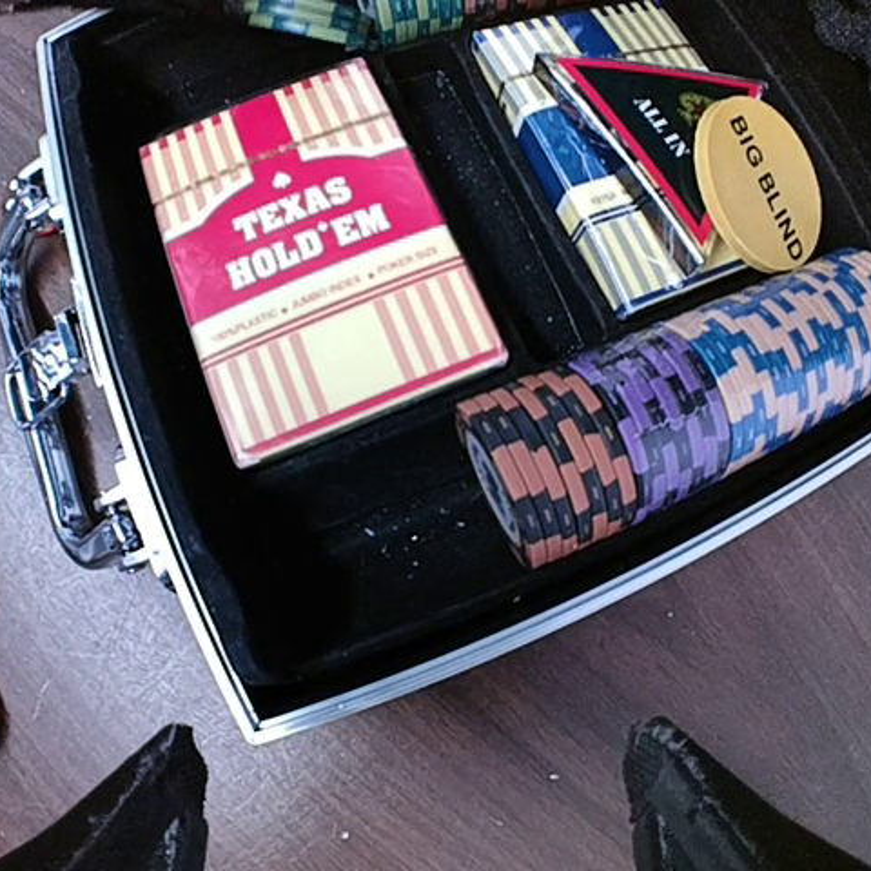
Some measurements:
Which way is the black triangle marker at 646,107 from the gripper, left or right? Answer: For the black triangle marker at 646,107, it's right.
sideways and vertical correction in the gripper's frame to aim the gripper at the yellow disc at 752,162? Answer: Move 8.5 cm to the right and 9.8 cm up.
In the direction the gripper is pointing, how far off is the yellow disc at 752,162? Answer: The yellow disc at 752,162 is 8.2 cm ahead.
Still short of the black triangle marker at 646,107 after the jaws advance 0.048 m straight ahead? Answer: yes
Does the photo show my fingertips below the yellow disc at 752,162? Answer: Yes.
